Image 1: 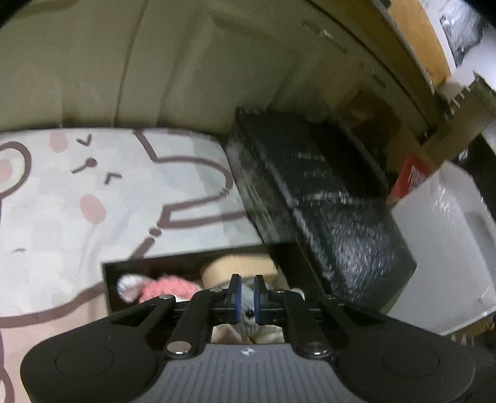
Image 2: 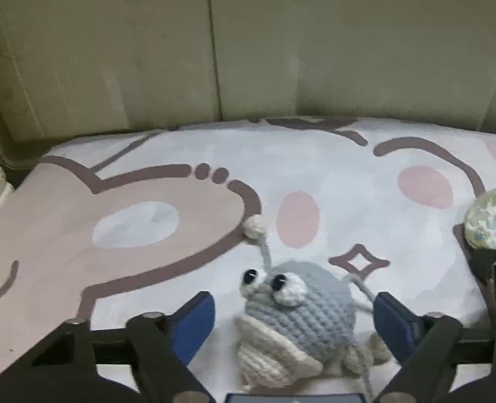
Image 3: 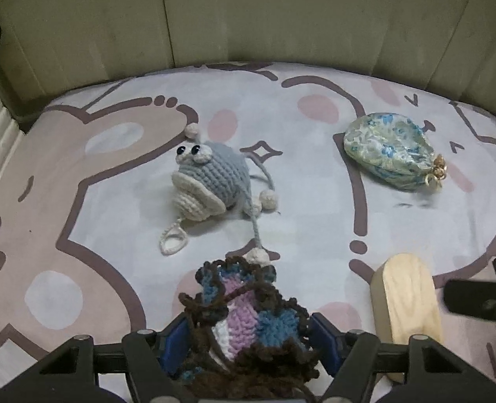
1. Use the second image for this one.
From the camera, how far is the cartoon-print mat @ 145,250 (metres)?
0.223
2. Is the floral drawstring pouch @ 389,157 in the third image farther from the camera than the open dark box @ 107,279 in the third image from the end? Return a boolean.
True
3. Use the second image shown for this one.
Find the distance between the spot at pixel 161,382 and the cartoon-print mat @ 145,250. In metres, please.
0.161
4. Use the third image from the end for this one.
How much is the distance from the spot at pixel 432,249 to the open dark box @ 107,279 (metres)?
0.522
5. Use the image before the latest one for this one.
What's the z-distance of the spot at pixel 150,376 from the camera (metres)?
0.071
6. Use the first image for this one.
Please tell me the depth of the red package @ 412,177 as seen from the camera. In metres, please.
0.424
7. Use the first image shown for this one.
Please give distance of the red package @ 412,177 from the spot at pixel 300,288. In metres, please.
0.400
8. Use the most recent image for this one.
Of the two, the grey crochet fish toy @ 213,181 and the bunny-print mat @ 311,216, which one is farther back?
bunny-print mat
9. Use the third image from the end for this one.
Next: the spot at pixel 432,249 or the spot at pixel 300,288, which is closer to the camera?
spot at pixel 300,288
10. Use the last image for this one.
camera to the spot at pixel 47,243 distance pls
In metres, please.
0.216
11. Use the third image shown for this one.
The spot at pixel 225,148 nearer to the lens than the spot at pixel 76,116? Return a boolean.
True
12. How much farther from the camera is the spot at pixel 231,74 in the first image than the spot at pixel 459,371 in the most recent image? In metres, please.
0.245
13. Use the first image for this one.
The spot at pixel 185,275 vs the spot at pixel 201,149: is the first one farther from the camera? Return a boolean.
False
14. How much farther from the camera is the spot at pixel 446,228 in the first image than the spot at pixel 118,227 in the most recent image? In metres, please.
0.119
